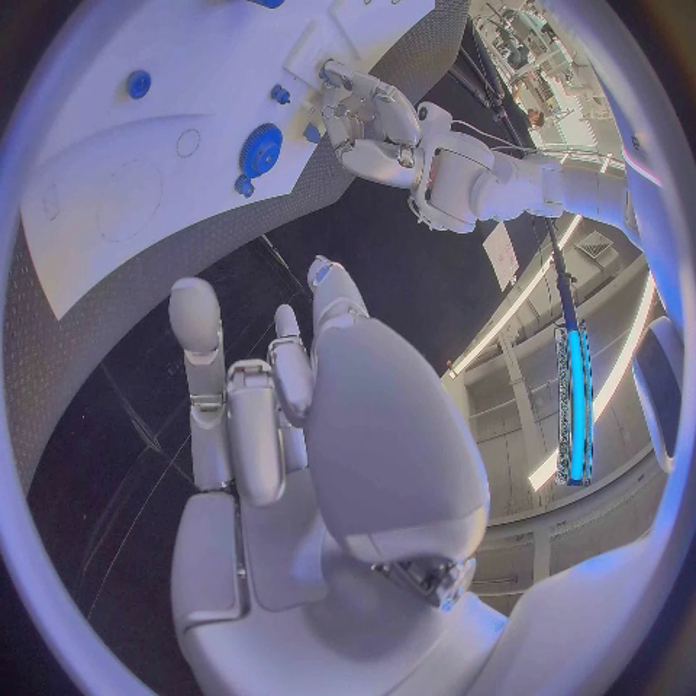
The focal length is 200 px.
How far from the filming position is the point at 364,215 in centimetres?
91.5

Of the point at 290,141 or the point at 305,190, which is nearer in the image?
the point at 290,141

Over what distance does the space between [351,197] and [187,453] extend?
115.2 centimetres

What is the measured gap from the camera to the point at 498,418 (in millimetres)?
2261

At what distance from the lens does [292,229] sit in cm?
93.5

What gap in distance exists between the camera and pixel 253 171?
18.7 centimetres

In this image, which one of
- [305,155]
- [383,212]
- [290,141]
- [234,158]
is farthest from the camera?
[383,212]

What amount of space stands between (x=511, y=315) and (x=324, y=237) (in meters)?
2.360

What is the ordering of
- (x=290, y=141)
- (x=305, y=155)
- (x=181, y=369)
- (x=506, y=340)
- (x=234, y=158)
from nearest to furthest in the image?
1. (x=234, y=158)
2. (x=290, y=141)
3. (x=305, y=155)
4. (x=181, y=369)
5. (x=506, y=340)

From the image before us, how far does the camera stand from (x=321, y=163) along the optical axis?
1.153 ft

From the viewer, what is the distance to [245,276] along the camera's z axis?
76.8 centimetres

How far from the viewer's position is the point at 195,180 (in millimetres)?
136

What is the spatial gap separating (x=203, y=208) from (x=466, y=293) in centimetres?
124.2

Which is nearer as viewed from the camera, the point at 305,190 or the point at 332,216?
the point at 305,190

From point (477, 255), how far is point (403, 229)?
47.8cm

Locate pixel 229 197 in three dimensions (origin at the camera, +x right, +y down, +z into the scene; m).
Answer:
(-0.148, -0.160, 0.206)

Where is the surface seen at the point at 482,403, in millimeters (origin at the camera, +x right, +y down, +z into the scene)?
(2122, 677, 2455)

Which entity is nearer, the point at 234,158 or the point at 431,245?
the point at 234,158

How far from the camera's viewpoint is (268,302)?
2.750ft

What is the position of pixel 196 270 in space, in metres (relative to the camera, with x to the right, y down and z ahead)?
(-0.227, -0.097, 0.248)

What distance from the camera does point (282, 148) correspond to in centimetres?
21.8

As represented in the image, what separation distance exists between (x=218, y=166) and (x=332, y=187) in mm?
482

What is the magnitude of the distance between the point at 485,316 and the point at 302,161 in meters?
1.246
